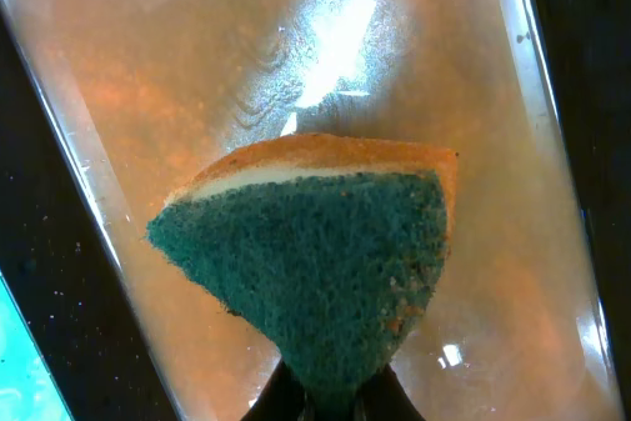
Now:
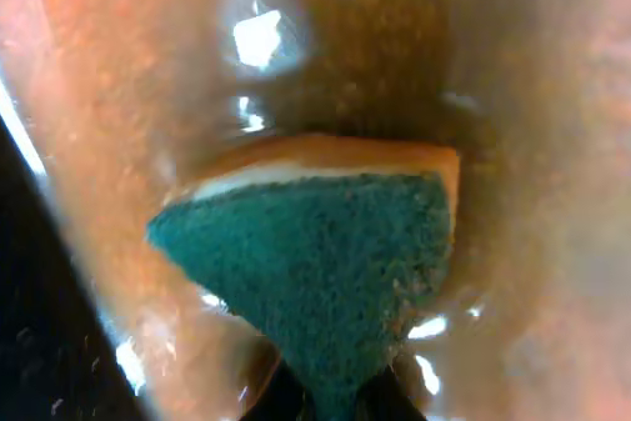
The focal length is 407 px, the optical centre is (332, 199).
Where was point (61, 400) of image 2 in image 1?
[119, 375]
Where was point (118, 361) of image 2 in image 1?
[151, 357]
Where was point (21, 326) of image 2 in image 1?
[96, 324]
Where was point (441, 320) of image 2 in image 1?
hidden
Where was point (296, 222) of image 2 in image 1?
moved
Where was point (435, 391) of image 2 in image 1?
hidden
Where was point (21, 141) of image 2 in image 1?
[93, 217]
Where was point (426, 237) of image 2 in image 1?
on the gripper
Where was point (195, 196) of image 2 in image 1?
on the gripper
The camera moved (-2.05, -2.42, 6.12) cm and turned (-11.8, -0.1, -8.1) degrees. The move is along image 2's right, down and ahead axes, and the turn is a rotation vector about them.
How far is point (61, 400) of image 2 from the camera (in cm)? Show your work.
Match in image 1: (119, 375)
Lens distortion: small
Corrected for the turn = (119, 375) rotated by (11.8, 0.1, 8.1) degrees = (116, 254)
Disparity in y = 254 - 400 = -146 px
Pixels from centre = 254 - 199 = 55 px
Depth = (focal length × move down - pixels from centre × move ahead) / disparity = (407 × (-2.42) - 55 × 6.12) / (-146) = (-984.94 - 336.6) / (-146) = -1321.54 / (-146) = 9.1 cm
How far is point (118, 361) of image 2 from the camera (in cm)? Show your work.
Match in image 1: (151, 357)
Lens distortion: small
Corrected for the turn = (151, 357) rotated by (11.8, 0.1, 8.1) degrees = (147, 242)
Disparity in y = 242 - 361 = -119 px
Pixels from centre = 242 - 199 = 43 px
Depth = (focal length × move down - pixels from centre × move ahead) / disparity = (407 × (-2.42) - 43 × 6.12) / (-119) = (-984.94 - 263.16) / (-119) = -1248.1 / (-119) = 10.5 cm
